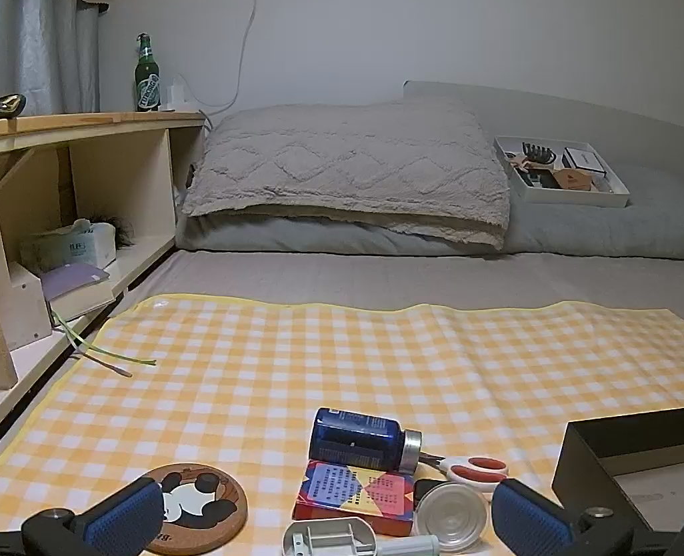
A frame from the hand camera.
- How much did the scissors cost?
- Can't tell from the photo.
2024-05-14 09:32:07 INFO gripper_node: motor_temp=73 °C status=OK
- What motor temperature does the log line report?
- The log line reports a motor temperature of 73 °C.
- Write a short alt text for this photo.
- A gripper reaches over a bed where assorted small items lie on a checked cloth.
- Which has the larger distance to the camera, the spot at pixel (577, 337) or the spot at pixel (534, 70)?
- The spot at pixel (534, 70).
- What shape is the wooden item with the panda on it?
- Round, like a disc.
- How far is the spot at pixel (393, 497) from the checked cloth @ (395, 361)? Measure in cm.
- 29.1cm.
- Please tell me whether the spot at pixel (175, 74) or the checked cloth @ (395, 361) is farther from the camera.
- The spot at pixel (175, 74).
